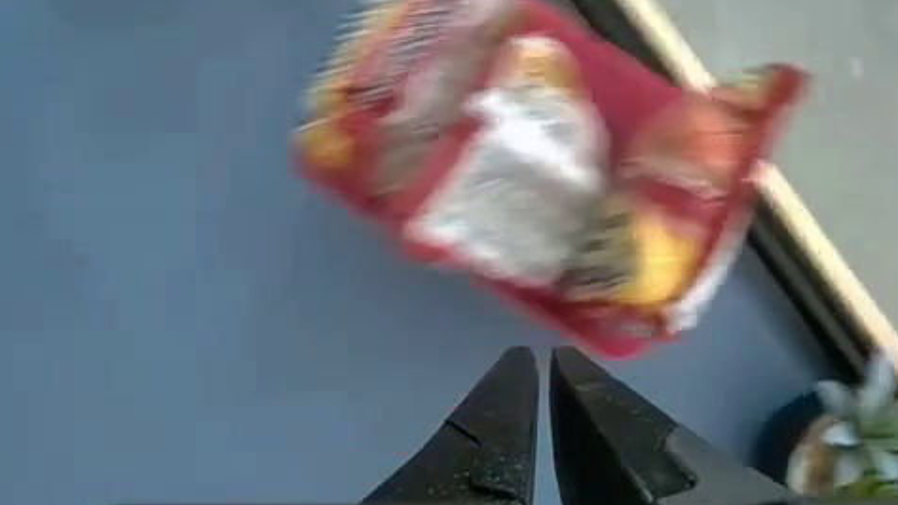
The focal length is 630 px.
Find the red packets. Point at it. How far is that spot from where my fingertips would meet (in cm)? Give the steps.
Where the fingertips would meet: pixel (553, 381), depth ≈ 10.9 cm
Red packets: pixel (538, 183), depth ≈ 25.6 cm
Forward = object depth - fingertip depth = 25.6 - 10.9 = 14.7 cm
Right of the fingertips ≈ 0.8 cm
Down from the fingertips ≈ -5.6 cm
Total distance = √(forward² + right² + down²) = √(14.7² + 0.8² + (-5.6)²) = 15.8 cm
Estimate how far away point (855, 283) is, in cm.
36.3
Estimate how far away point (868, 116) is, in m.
1.313
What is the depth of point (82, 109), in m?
0.331
